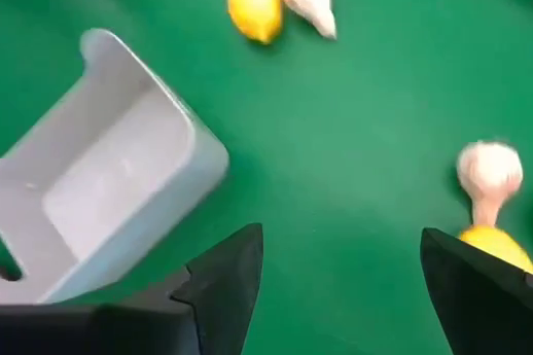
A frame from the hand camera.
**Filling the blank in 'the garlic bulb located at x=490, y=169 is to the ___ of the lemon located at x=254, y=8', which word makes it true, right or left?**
right

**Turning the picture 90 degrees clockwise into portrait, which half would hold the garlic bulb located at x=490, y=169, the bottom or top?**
bottom

